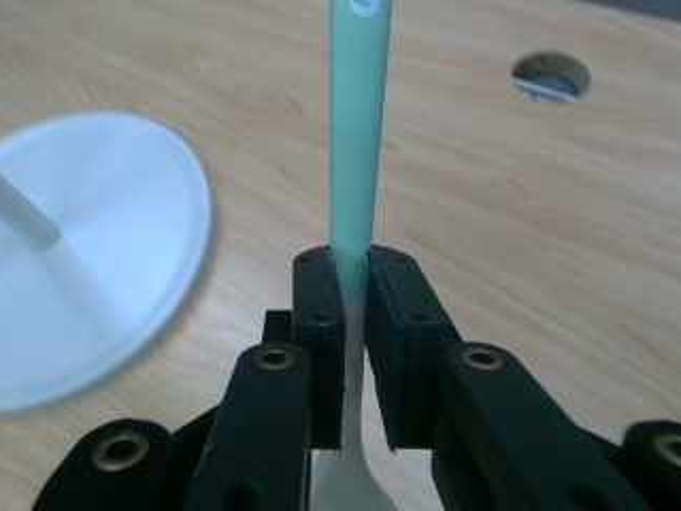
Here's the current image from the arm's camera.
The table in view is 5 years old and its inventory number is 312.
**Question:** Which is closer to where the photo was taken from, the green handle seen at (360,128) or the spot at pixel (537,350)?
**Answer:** green handle seen at (360,128)

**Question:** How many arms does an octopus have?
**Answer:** An octopus has eight arms.

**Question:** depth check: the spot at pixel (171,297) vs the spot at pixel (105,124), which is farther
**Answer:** spot at pixel (105,124)

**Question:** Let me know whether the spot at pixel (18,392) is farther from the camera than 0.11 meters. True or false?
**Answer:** True.

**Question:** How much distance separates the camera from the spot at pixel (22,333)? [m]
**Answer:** 0.24

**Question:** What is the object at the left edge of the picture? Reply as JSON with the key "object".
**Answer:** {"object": "white round disc with a rod rising from it"}

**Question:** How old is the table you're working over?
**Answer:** The table is 5 years old.

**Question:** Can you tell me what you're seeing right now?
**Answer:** My black gripper jaws are holding a utensil with a mint-green handle above a wooden table, with a white round disc on the left and a round hole in the tabletop at the upper right.

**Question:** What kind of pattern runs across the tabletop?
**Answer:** Light wood grain

